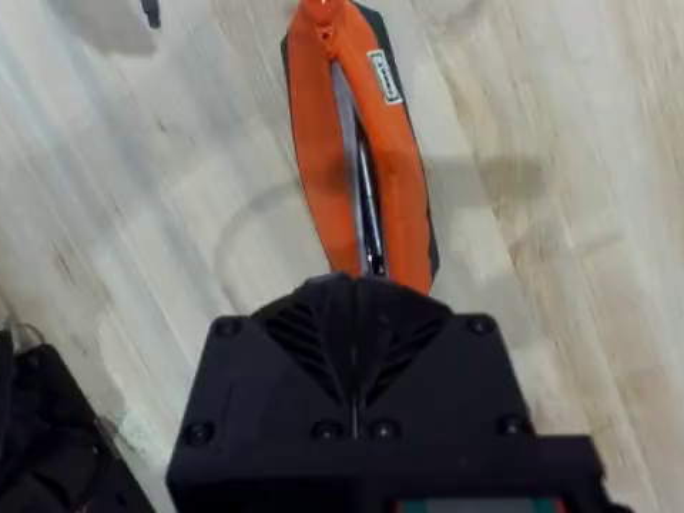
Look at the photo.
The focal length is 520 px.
The image puts point (602, 446) at a depth of 463 mm.
Measured in 3D, the distance from point (170, 235) to point (603, 329) is 367 mm.
The range from the camera to point (358, 163) is 309 mm.
